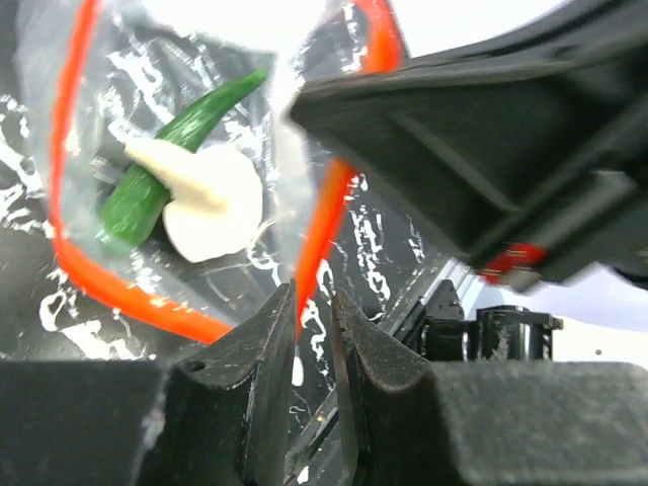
Taking depth into account, what's the distance between the spot at pixel (310, 328) and the spot at pixel (252, 291) (centimetres)? Roughly is fine. 7 cm
Find the distance between the spot at pixel (19, 201) and the camera. [centimetres] Roughly is fine. 22 cm
For this image, determine the depth of the spot at pixel (60, 257). [centimetres] Roughly is fine. 23 cm
Range to the spot at pixel (252, 291) (centimetres)? Roughly is fine. 32 cm
I need the depth offset of the spot at pixel (310, 328) relative to the spot at pixel (574, 174), please. [centimetres] Roughly is fine. 26 cm
depth of the spot at pixel (106, 273)
[centimetres] Roughly is fine. 25 cm
How far into the scene is the spot at pixel (494, 344), counting from the camera (centimetres)? Roughly is fine. 39 cm
